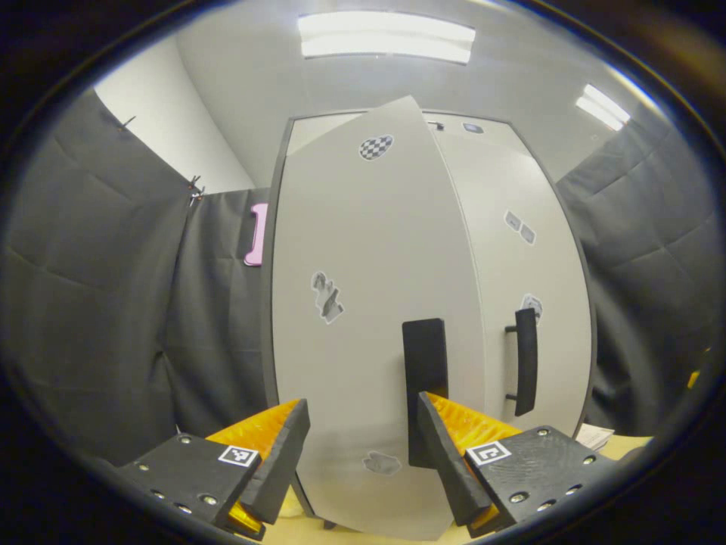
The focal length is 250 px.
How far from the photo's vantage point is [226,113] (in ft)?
4.92

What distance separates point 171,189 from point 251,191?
41.9 centimetres

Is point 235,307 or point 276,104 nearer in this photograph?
point 235,307

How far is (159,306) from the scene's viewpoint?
67.3 cm

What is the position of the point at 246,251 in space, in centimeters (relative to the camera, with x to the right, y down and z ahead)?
(-46.6, -9.6, 88.2)

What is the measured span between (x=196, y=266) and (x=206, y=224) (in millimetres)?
238

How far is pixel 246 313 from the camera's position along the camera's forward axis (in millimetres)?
778

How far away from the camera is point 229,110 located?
147.1cm

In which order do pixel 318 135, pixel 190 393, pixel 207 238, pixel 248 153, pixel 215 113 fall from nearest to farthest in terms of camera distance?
pixel 318 135, pixel 190 393, pixel 207 238, pixel 215 113, pixel 248 153

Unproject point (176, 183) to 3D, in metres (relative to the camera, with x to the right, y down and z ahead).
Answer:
(-0.907, -0.499, 0.842)

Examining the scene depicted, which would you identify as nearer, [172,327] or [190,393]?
[190,393]

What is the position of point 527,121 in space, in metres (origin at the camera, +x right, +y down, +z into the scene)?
(1.564, -1.635, 1.441)

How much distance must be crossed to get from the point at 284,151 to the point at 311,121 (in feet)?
0.42

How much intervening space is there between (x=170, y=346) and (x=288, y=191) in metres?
0.82

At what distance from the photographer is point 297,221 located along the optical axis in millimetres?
320

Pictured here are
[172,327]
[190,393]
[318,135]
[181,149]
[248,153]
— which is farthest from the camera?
[248,153]

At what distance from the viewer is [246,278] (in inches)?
32.80

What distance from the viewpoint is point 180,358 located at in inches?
25.65

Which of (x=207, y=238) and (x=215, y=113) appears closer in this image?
(x=207, y=238)

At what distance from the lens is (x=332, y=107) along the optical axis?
1676mm

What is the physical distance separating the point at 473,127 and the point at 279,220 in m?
0.46

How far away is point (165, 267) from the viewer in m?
0.74

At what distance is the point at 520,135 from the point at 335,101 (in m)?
1.90
